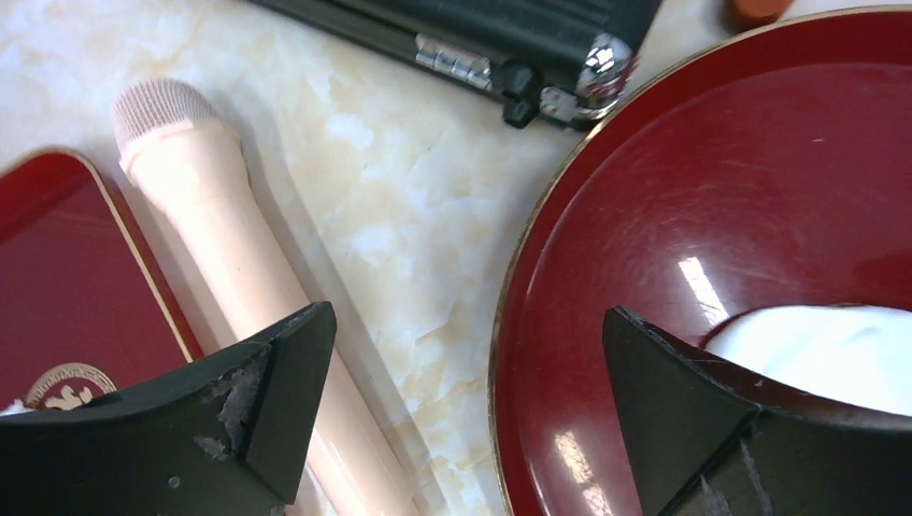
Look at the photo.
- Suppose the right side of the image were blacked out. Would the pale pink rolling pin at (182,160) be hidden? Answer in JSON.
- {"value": "no"}
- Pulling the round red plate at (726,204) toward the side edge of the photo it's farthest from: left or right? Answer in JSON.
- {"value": "left"}
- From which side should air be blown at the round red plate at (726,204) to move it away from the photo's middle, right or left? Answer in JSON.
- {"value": "left"}
